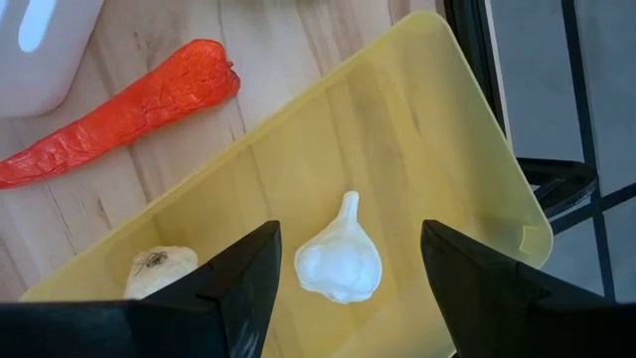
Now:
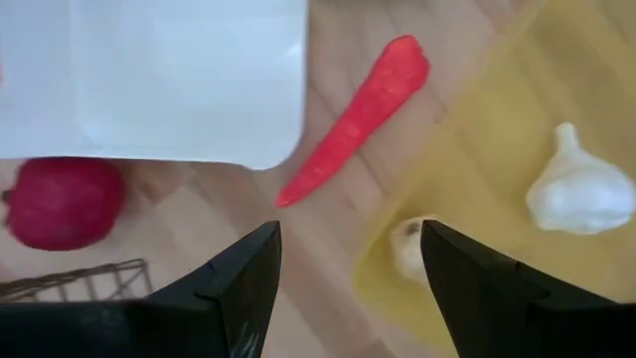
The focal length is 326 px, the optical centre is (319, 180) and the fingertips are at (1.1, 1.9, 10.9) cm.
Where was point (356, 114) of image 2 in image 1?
[130, 103]
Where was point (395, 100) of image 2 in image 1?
[180, 105]
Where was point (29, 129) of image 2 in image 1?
out of view
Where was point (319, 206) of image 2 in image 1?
[52, 199]
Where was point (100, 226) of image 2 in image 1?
out of view
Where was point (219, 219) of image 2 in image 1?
out of view
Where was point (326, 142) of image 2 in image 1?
[82, 122]
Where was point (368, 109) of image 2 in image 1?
[146, 103]
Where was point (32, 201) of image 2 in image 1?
out of view
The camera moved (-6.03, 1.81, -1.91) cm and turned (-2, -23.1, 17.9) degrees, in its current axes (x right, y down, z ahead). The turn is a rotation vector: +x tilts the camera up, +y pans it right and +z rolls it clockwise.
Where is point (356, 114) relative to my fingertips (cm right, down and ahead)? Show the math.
Match in image 1: (130, 103)
Lens distortion: small
Corrected for the turn = (130, 103) rotated by (2, 23.1, -17.9) degrees = (263, 137)
Disparity in x = 263 - 356 = -93 px
Pixels from centre = 263 - 319 = -56 px
Depth = (focal length * move right - pixels from centre * move ahead) / disparity = (326 * (-6.03) - (-56) * (-1.91)) / (-93) = (-1965.78 - 106.96) / (-93) = -2072.74 / (-93) = 22.3 cm
Right of the camera = (x - centre x) * depth / focal length = (356 - 319) * 22.3 / 326 = 2.5 cm
Down from the camera = (y - centre y) * depth / focal length = (114 - 180) * 22.3 / 326 = -4.5 cm
Offset = (right, down, depth) - fingertips = (2.5, -4.5, 22.3) - (1.1, 1.9, 10.9) = (1.4, -6.4, 11.4) cm
Is that point where the fingertips would close? no
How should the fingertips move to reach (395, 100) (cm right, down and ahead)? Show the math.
Match in image 1: (180, 105)
Lens distortion: small
Corrected for the turn = (180, 105) rotated by (2, 23.1, -17.9) degrees = (301, 124)
Disparity in x = 301 - 395 = -94 px
Pixels from centre = 301 - 319 = -18 px
Depth = (focal length * move right - pixels from centre * move ahead) / disparity = (326 * (-6.03) - (-18) * (-1.91)) / (-94) = (-1965.78 - 34.38) / (-94) = -2000.16 / (-94) = 21.3 cm
Right of the camera = (x - centre x) * depth / focal length = (395 - 319) * 21.3 / 326 = 5.0 cm
Down from the camera = (y - centre y) * depth / focal length = (100 - 180) * 21.3 / 326 = -5.2 cm
Offset = (right, down, depth) - fingertips = (5.0, -5.2, 21.3) - (1.1, 1.9, 10.9) = (3.9, -7.1, 10.4) cm
Is that point where the fingertips would close? no
